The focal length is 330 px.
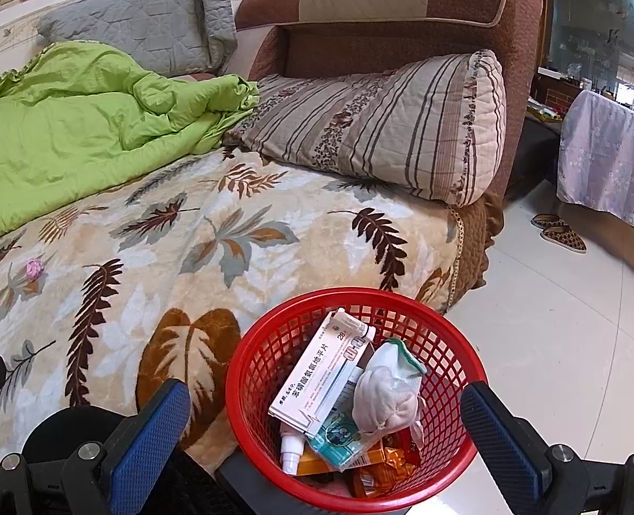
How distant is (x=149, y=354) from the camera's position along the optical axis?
10.14 inches

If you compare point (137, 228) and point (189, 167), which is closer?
point (137, 228)

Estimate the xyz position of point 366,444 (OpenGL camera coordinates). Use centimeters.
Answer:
(4.5, -16.7, -25.7)

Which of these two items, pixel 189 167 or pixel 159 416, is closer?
pixel 159 416

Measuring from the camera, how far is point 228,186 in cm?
52.2

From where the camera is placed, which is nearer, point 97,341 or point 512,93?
point 97,341

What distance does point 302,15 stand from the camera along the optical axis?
0.743 m

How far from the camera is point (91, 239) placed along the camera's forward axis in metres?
0.421

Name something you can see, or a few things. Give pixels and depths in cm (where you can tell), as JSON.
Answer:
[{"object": "white medicine box", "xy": [325, 372], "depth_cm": 29.1}, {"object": "red mesh basket", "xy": [273, 361]}, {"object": "white crumpled bag", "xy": [384, 393], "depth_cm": 23.6}, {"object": "ball", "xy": [34, 269]}]

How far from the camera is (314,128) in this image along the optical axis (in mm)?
614

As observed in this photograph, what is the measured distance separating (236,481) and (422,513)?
334 millimetres

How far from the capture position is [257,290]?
0.331 meters

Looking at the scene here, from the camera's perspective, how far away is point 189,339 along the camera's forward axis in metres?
0.278

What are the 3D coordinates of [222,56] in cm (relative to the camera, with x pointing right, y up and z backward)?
(-31.7, 68.1, -91.4)

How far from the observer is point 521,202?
154.9 centimetres

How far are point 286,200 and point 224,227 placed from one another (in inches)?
4.31

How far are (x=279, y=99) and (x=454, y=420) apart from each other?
30.08 inches

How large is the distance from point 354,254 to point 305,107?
443mm
